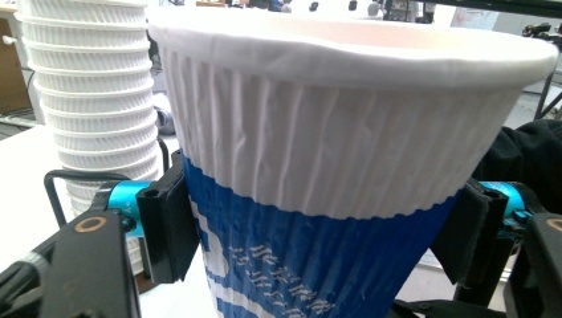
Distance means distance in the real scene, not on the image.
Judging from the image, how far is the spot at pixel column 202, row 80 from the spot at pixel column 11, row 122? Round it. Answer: Estimated: 252 centimetres.
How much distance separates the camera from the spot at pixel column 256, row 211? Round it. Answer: Roughly 7 centimetres.
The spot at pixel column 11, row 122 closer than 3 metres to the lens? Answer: yep
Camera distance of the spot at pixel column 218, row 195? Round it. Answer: Looks like 7 centimetres.
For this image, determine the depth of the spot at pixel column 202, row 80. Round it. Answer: I'd estimate 5 centimetres.
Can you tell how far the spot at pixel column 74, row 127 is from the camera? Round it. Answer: 20 centimetres or so.
